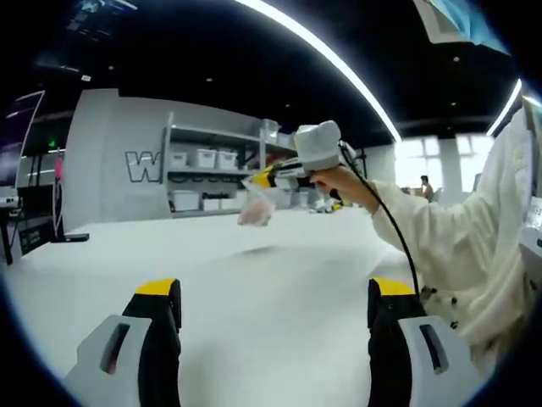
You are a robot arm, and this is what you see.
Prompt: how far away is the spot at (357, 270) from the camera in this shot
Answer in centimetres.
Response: 27.0 centimetres

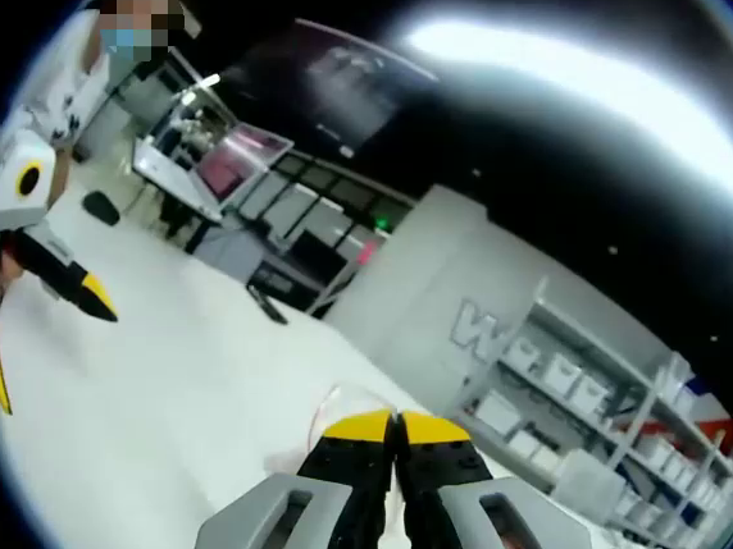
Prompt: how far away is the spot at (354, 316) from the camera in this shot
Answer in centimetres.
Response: 319.1 centimetres

